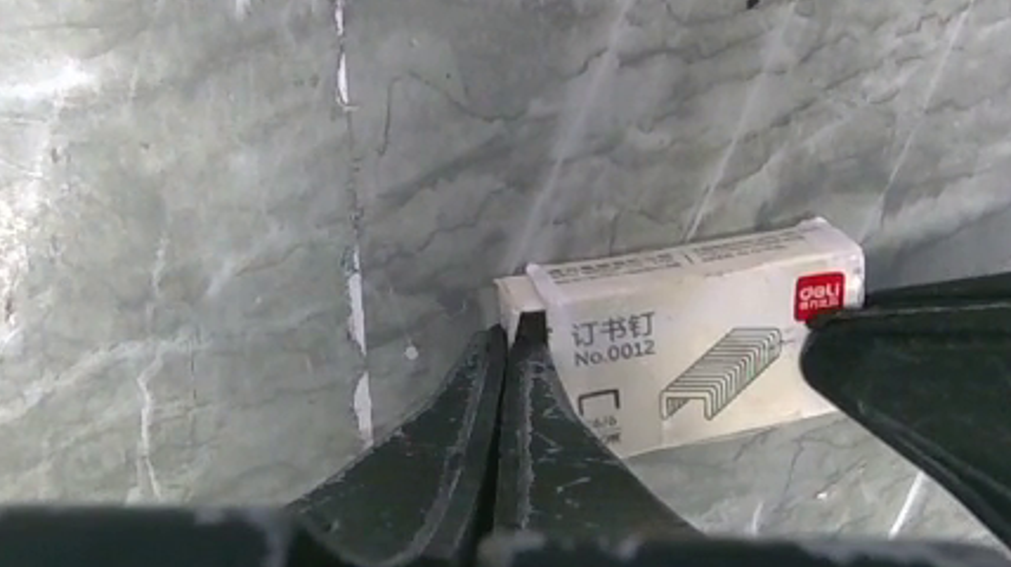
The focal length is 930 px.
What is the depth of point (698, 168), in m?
0.159
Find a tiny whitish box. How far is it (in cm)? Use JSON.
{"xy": [707, 353], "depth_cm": 15.4}
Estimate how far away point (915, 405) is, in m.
0.146
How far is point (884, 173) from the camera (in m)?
0.172
